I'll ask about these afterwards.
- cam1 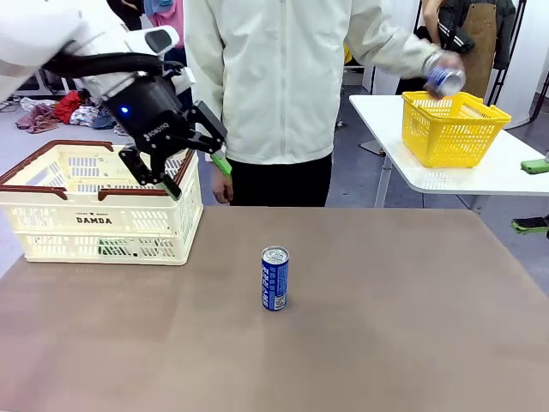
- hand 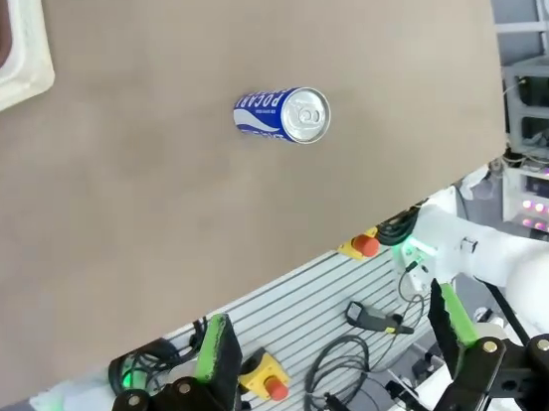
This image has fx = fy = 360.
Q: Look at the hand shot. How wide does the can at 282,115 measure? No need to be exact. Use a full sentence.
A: For the can at 282,115, the width is 5 cm.
